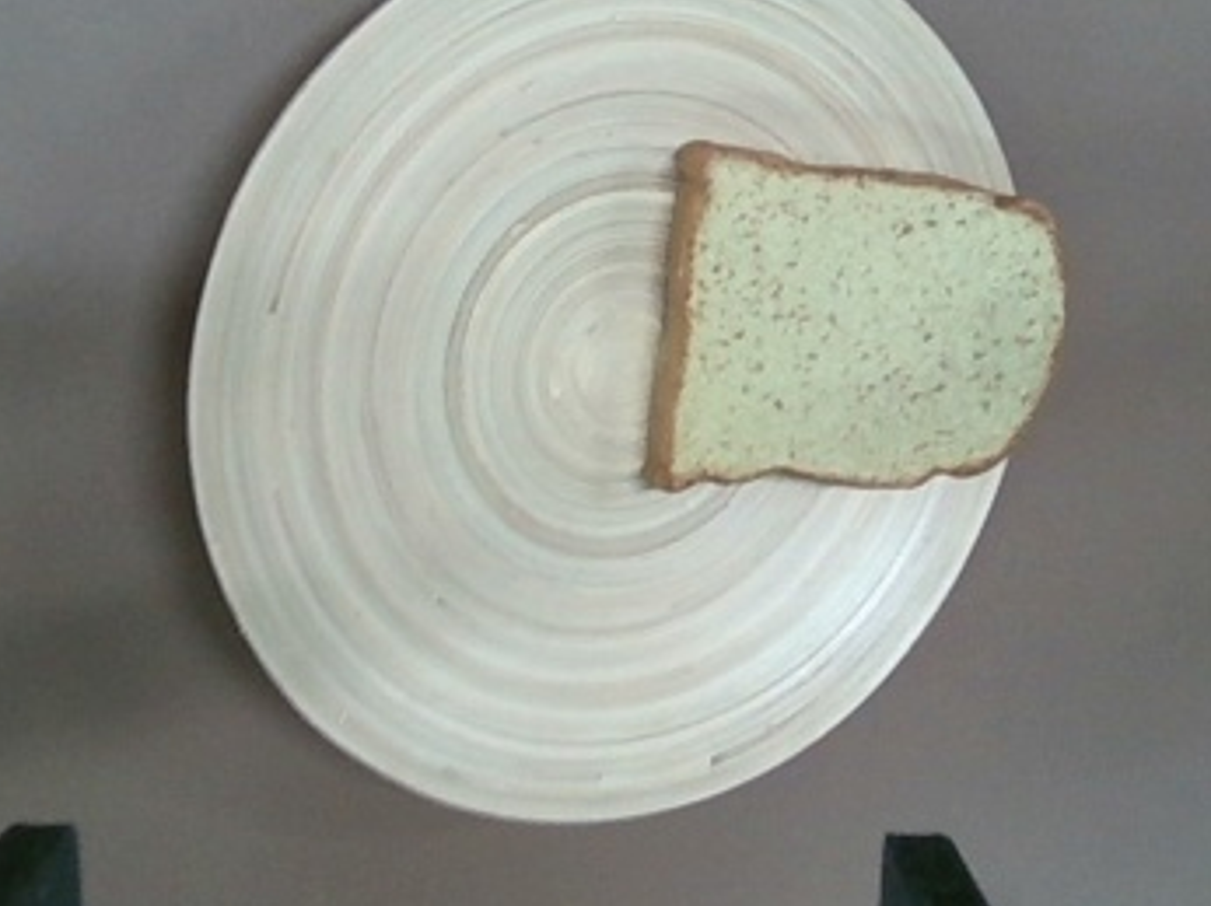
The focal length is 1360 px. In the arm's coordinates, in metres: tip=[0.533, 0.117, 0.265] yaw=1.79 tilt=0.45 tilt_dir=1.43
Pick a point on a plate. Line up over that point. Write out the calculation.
Plate: pixel (526, 631)
Going straight down, the gripper lands at: (157, 366)
Gap right in the picture ≈ 0.108 m
Gap up in the picture ≈ -0.101 m
Picture right, in the arm's axes = (cos(yaw), sin(yaw)) = (cos(1.79), sin(1.79)) = (-0.217, 0.976)
Picture up, in the arm's axes = (-sin(yaw), cos(yaw)) = (-0.976, -0.217)
Move = gap right × picture right + gap up × picture up = 0.108 × (-0.217, 0.976) + (-0.101) × (-0.976, -0.217) = (0.075, 0.127) m
New position = tip + move = (0.533, 0.117) + (0.075, 0.127) = (0.608, 0.244) m
Length of the move = √(0.075² + 0.127²) = 0.147 m
Lined up already (within 0.02 m)? 0.147 ≥ 0.02, so no
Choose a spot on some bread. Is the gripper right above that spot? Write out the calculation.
Bread: pixel (866, 316)
Going straight down, the gripper lands at: (157, 366)
Gap right in the picture ≈ 0.225 m
Gap up in the picture ≈ -0.001 m
Picture right, in the arm's axes = (cos(yaw), sin(yaw)) = (cos(1.79), sin(1.79)) = (-0.217, 0.976)
Picture up, in the arm's axes = (-sin(yaw), cos(yaw)) = (-0.976, -0.217)
Move = gap right × picture right + gap up × picture up = 0.225 × (-0.217, 0.976) + (-0.001) × (-0.976, -0.217) = (-0.048, 0.220) m
New position = tip + move = (0.533, 0.117) + (-0.048, 0.220) = (0.485, 0.337) m
Length of the move = √((-0.048)² + 0.220²) = 0.225 m
Lined up (within 0.02 m)? 0.225 ≥ 0.02, so no
